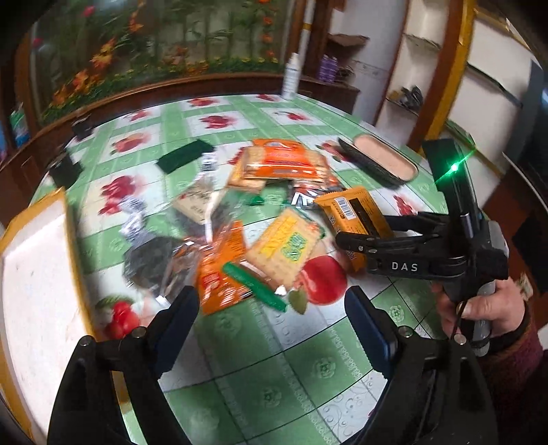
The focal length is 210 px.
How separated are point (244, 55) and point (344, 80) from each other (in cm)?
83.1

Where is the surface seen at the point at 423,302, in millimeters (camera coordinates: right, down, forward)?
(178, 85, 191)

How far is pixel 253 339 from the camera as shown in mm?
157

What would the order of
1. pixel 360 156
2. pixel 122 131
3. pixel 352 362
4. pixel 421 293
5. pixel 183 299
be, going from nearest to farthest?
pixel 183 299 < pixel 352 362 < pixel 421 293 < pixel 360 156 < pixel 122 131

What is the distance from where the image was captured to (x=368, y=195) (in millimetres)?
240

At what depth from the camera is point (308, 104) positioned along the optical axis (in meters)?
0.593

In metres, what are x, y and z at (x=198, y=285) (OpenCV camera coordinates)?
(-0.063, 0.047, 0.167)

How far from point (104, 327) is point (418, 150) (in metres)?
1.564

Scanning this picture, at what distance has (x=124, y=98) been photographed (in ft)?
2.618

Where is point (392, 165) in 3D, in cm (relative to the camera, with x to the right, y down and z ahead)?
(24.9, -13.3, 37.1)

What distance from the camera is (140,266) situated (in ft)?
0.522

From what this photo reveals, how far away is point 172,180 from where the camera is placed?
0.274 metres

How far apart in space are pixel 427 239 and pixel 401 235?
113 mm

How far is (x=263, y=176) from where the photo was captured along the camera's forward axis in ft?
0.830

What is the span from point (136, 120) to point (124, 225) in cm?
44.2

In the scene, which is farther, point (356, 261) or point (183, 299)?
point (356, 261)

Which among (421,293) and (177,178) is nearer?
(421,293)

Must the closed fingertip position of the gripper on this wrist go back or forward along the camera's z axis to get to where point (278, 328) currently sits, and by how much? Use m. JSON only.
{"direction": "forward", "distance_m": 0.035}

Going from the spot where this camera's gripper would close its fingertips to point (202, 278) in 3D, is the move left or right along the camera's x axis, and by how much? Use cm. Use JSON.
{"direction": "left", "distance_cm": 6.0}

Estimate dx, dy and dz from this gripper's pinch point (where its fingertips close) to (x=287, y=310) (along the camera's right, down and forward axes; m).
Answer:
(0.014, 0.036, 0.047)

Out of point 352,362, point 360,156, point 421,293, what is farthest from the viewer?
point 360,156

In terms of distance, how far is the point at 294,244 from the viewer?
19.6 cm

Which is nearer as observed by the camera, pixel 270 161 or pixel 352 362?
pixel 352 362

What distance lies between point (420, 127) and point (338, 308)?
137.4 cm

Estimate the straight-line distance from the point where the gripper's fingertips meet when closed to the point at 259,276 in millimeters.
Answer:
36

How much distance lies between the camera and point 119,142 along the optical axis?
34.9 cm

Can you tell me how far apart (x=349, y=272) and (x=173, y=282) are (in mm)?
171
